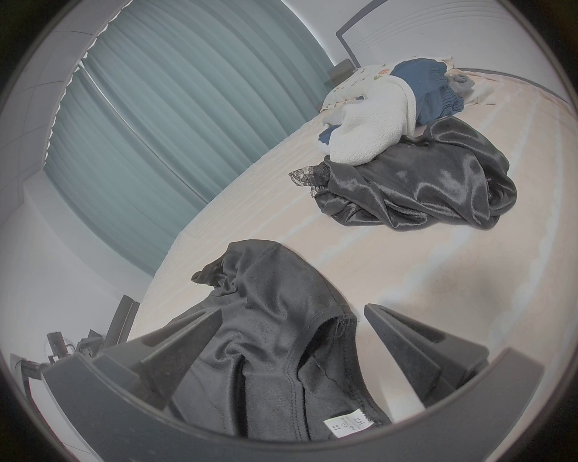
### What depth would a depth sensor at the camera report for the spot at (184, 230)?
About 113.6 centimetres

### What depth would a depth sensor at the camera report for the spot at (168, 181)?
About 123.9 centimetres

### What depth would a depth sensor at the camera report for the spot at (313, 272)?
About 15.9 centimetres

### What depth would a depth sensor at the camera report for the spot at (257, 133)?
About 117.7 centimetres

### What depth would a depth sensor at the camera report for the spot at (207, 333)?
About 7.1 centimetres

### What depth would a depth sensor at the camera report for the spot at (296, 216)?
About 26.0 centimetres

### Could you estimate how far the spot at (311, 139) is from the camera?
About 53.5 centimetres

